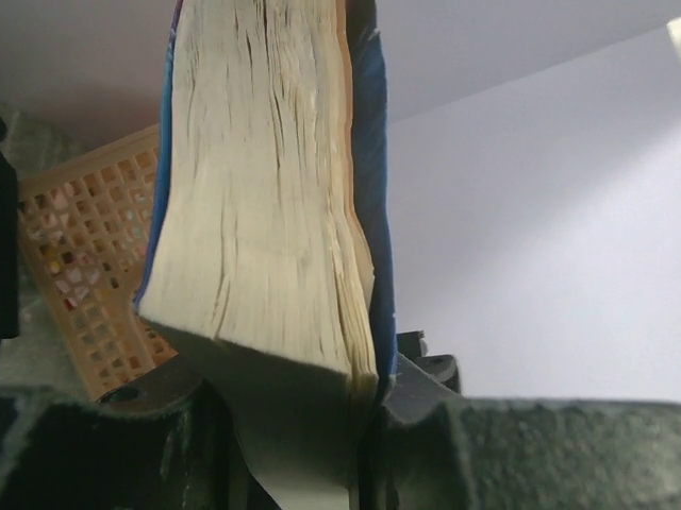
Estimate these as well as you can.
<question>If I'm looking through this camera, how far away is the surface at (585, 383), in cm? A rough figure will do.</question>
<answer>Close to 68 cm.</answer>
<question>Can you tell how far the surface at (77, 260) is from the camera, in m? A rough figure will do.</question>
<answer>It's 0.49 m away.</answer>
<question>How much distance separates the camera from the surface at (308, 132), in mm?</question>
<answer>It's 76 mm away.</answer>
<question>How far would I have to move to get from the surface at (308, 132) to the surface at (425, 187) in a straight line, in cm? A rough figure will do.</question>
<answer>Close to 73 cm.</answer>
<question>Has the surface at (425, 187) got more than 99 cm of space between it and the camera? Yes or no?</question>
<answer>no</answer>
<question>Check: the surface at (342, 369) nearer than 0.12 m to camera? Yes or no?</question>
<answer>yes</answer>
